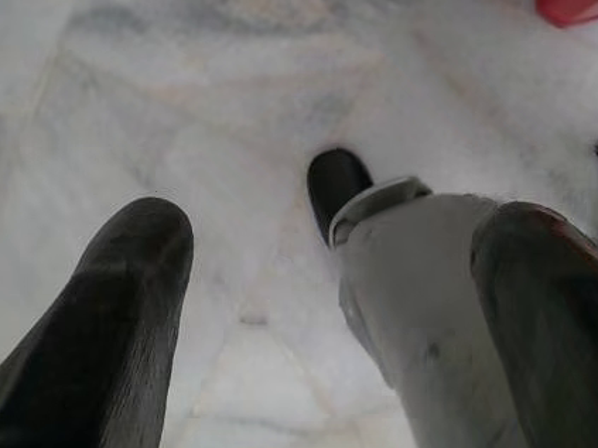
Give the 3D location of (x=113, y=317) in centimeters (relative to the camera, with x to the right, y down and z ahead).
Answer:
(-2.2, 1.1, 6.5)

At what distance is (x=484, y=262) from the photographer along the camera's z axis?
0.102m

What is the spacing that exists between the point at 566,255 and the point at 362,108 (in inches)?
20.47

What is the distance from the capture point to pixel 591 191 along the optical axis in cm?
58.7

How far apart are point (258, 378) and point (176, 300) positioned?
23.04 inches

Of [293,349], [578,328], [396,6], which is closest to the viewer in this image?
[578,328]

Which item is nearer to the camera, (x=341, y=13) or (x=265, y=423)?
(x=341, y=13)

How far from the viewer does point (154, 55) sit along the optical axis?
0.589m

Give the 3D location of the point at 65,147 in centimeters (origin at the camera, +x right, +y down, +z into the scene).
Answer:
(-25.8, -8.5, 61.6)

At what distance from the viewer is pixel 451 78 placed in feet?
1.883

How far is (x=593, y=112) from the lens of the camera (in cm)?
57.1

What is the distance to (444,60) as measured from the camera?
57.1 cm

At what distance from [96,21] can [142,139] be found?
5.13 inches

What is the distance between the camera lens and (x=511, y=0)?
0.556 m

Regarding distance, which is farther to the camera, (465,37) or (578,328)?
(465,37)

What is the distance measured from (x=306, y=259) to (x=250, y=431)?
220mm

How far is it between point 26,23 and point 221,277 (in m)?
0.344

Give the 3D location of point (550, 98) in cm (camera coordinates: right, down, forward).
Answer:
(25.5, -12.9, 57.1)

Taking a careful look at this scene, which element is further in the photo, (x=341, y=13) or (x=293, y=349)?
(x=293, y=349)

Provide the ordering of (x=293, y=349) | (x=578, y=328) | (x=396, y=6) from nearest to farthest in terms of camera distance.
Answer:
(x=578, y=328)
(x=396, y=6)
(x=293, y=349)

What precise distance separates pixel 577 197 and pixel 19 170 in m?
0.606

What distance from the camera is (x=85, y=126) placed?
609mm

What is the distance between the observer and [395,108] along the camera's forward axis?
58.4cm
